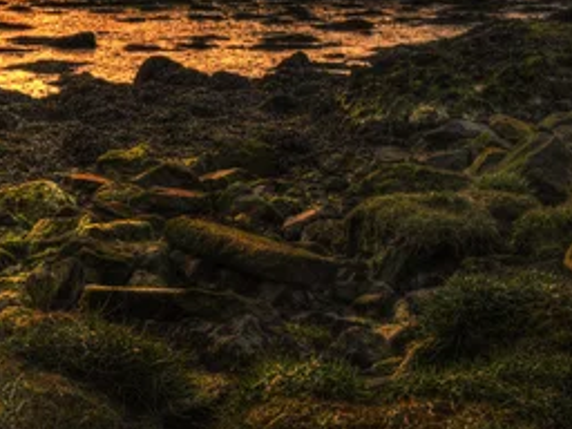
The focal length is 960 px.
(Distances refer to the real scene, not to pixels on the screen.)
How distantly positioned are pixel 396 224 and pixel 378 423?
11.5ft

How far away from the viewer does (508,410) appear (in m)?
5.51

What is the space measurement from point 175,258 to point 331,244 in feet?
5.71

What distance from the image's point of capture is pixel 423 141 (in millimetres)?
12948

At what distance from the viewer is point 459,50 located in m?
16.7

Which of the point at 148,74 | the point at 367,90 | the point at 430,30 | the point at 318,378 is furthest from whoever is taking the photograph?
the point at 430,30

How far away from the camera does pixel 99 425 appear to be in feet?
17.9

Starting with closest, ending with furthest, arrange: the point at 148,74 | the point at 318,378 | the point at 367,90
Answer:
the point at 318,378, the point at 367,90, the point at 148,74

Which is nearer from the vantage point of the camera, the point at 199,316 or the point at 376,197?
the point at 199,316

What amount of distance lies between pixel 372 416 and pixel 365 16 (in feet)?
99.7

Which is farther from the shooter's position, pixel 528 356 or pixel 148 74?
pixel 148 74

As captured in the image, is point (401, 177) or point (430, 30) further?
point (430, 30)

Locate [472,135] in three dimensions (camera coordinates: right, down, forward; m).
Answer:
(2.41, -1.05, 12.82)

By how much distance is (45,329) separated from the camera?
6282 mm

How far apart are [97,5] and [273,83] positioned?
72.3 feet

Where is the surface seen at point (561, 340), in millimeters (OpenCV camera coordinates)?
(1731, 789, 6408)

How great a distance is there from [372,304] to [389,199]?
151 centimetres

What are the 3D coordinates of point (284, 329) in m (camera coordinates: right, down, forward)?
(-0.02, 0.84, 7.17)

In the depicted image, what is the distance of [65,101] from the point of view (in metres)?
15.8

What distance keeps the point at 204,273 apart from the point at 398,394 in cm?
247

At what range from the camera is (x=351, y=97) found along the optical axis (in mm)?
15524

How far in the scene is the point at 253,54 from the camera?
24.6 m

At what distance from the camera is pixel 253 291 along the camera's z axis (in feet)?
25.6
